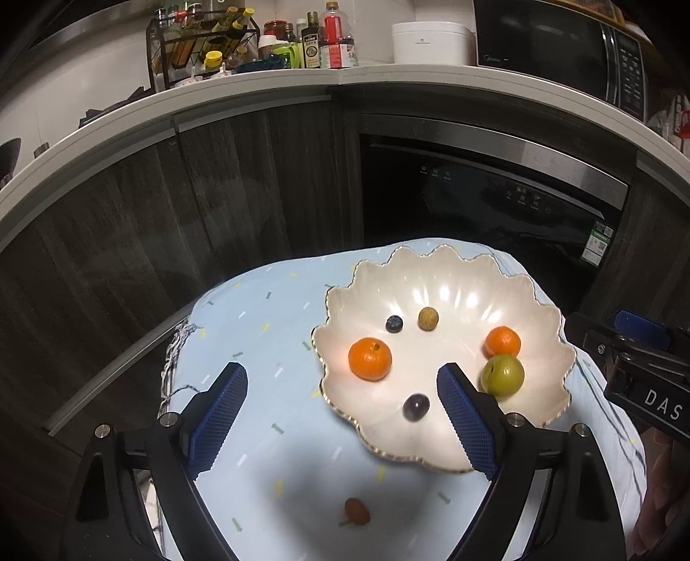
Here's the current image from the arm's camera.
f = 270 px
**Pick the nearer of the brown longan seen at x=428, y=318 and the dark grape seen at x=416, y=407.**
The dark grape

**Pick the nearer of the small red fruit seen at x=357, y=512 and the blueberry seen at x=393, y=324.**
The small red fruit

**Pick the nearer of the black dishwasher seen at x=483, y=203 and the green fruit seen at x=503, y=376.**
The green fruit

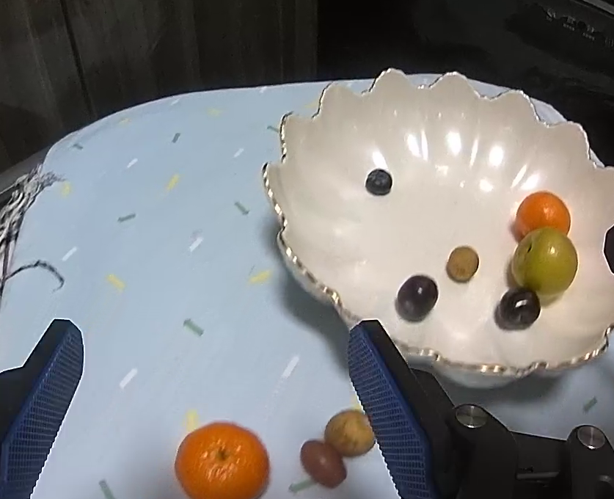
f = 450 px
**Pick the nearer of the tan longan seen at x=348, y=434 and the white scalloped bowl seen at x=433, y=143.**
The tan longan

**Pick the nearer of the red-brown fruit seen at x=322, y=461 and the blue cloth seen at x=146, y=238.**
The red-brown fruit

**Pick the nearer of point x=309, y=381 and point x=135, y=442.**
Point x=135, y=442

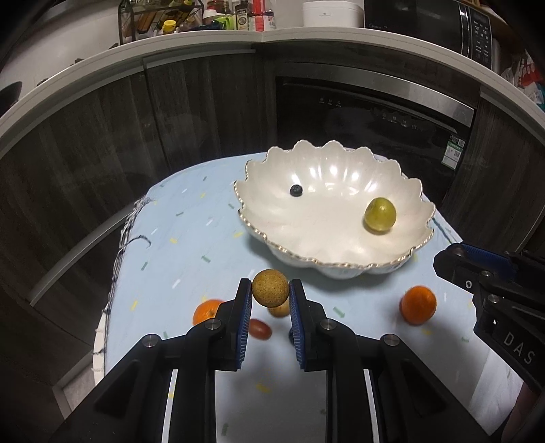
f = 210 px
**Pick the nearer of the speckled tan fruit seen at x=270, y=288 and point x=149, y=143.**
The speckled tan fruit seen at x=270, y=288

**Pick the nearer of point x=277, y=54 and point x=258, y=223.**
Point x=258, y=223

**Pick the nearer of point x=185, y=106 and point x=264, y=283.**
Point x=264, y=283

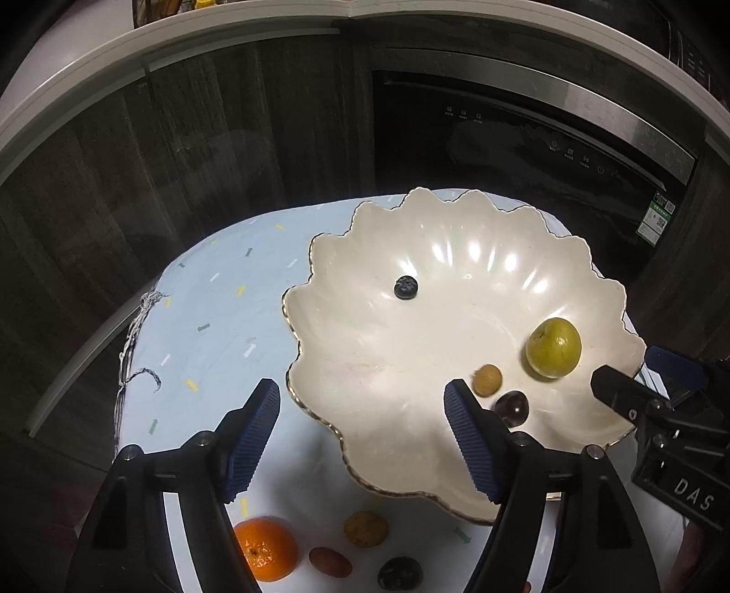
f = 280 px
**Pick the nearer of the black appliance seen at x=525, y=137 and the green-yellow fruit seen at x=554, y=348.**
The green-yellow fruit

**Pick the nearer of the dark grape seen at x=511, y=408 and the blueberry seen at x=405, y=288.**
The dark grape

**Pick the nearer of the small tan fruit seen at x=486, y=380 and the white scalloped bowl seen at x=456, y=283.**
The small tan fruit

